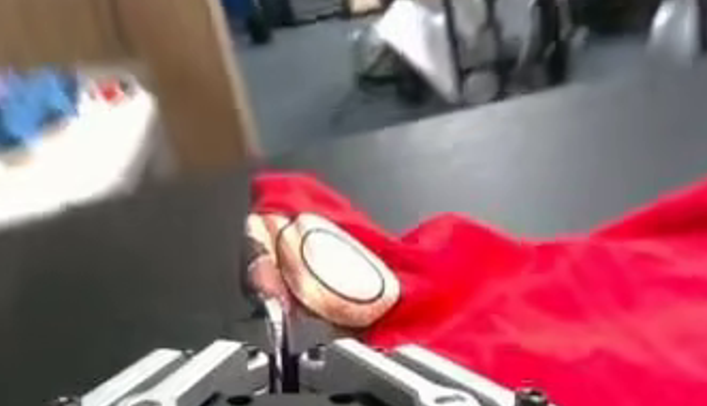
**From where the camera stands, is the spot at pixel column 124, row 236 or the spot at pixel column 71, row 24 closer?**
the spot at pixel column 124, row 236

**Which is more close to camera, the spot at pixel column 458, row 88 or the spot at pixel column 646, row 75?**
the spot at pixel column 646, row 75

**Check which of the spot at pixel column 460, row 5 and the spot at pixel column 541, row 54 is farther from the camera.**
the spot at pixel column 460, row 5

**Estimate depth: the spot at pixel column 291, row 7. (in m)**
6.02 meters

